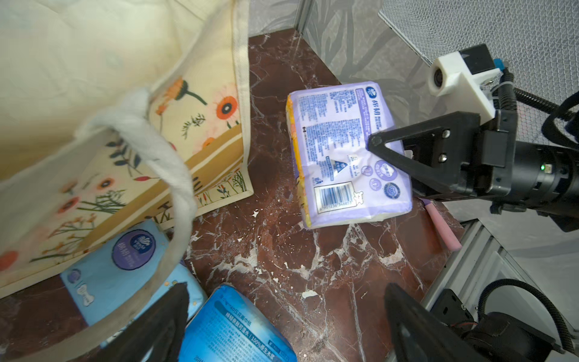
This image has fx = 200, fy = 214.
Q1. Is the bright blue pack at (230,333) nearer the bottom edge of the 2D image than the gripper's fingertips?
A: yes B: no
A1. A

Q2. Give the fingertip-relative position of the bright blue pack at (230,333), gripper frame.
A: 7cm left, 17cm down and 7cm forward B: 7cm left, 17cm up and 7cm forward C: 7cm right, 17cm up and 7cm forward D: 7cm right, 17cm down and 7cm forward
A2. A

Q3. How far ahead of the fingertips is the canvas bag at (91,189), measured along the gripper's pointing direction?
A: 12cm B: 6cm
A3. B

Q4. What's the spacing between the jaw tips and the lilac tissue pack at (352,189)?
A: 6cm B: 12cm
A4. B

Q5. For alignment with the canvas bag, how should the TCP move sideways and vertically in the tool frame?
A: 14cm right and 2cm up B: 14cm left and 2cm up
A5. B

